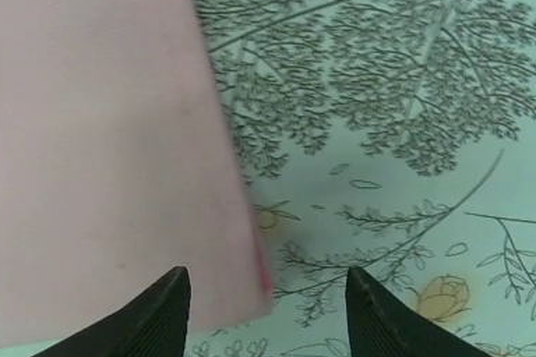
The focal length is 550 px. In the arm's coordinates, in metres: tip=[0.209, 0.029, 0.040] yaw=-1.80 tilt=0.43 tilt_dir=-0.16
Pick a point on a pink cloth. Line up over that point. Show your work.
Pink cloth: pixel (30, 158)
Going straight down, the gripper lands at: (270, 228)
Offset right in the image ~ -0.074 m
Offset up in the image ~ 0.024 m
Image right, in the arm's axes = (cos(yaw), sin(yaw)) = (cos(-1.80), sin(-1.80)) = (-0.227, -0.974)
Image up, in the arm's axes = (-sin(yaw), cos(yaw)) = (0.974, -0.227)
Move = offset right * image right + offset up * image up = -0.074 * (-0.227, -0.974) + 0.024 * (0.974, -0.227) = (0.040, 0.067) m
Target = tip + move = (0.209, 0.029) + (0.040, 0.067) = (0.249, 0.096) m
Distance to move = sqrt(0.040**2 + 0.067**2) = 0.078 m
Lined up to begin with (within 0.02 m)? 0.078 >= 0.02, so no
